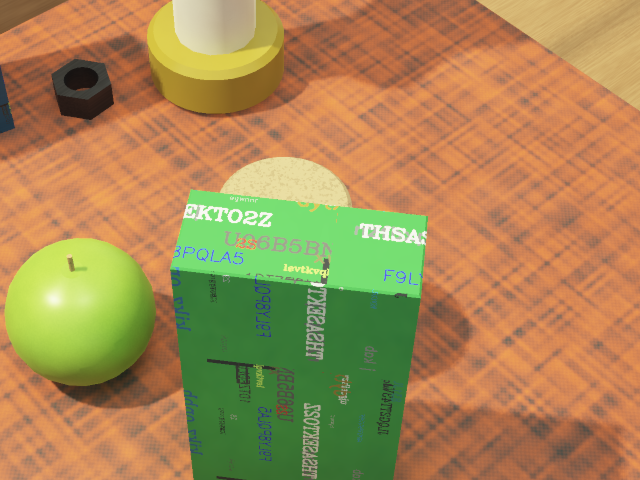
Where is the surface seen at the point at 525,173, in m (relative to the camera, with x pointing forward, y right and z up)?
(0.700, 0.119, 0.039)

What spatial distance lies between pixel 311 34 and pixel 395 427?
341 millimetres

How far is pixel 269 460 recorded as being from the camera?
540 mm

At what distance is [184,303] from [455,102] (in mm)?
328

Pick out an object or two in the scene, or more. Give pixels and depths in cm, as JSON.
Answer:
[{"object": "box", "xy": [295, 335], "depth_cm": 46.3}]

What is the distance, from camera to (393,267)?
0.44 metres

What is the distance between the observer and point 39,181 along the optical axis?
2.250ft

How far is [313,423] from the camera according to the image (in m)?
0.51

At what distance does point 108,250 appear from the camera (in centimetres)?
57.8

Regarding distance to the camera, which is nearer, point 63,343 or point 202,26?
point 63,343

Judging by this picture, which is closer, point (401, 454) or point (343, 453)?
point (343, 453)

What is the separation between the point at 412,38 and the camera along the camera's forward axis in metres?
0.77

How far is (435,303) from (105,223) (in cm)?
18.7

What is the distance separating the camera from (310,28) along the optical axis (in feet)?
2.54

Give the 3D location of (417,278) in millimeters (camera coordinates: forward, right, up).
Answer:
(440, 35, -14)

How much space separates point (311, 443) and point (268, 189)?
0.376 feet

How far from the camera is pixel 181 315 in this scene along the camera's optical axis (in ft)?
1.52

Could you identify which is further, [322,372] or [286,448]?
[286,448]
